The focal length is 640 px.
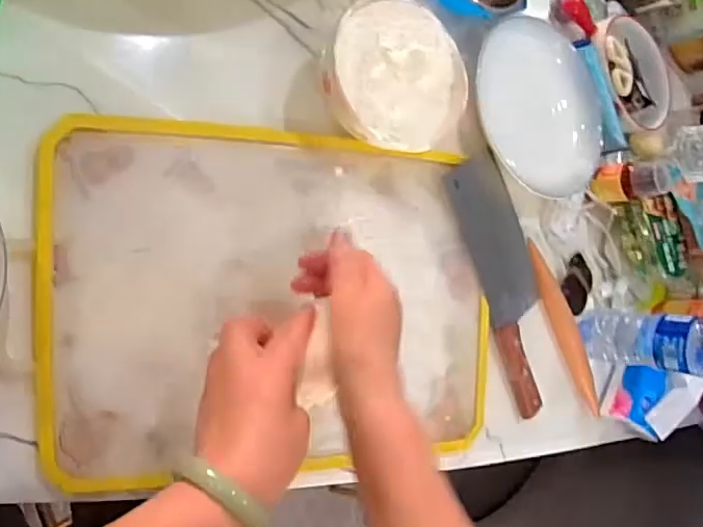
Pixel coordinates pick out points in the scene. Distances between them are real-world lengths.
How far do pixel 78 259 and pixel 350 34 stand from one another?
286 millimetres

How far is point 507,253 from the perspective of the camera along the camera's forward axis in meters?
0.672

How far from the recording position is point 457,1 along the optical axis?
1.997 feet

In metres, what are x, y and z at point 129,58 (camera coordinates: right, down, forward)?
(-0.174, -0.171, 0.481)

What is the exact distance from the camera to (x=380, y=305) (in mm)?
432

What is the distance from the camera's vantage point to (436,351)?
2.045 ft

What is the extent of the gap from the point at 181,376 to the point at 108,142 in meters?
0.196

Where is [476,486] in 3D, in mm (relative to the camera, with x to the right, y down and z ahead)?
(233, 388, 1079)

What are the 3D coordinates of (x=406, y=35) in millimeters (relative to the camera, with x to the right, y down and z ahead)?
(53, -199, 535)

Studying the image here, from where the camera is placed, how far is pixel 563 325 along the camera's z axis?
0.723 m

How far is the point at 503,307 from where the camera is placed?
66.8 centimetres

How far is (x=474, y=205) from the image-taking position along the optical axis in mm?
645

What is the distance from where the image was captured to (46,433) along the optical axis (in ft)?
1.429

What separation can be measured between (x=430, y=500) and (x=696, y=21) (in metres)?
0.805

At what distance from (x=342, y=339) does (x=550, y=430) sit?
428 mm

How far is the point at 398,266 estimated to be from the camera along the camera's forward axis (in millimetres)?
601
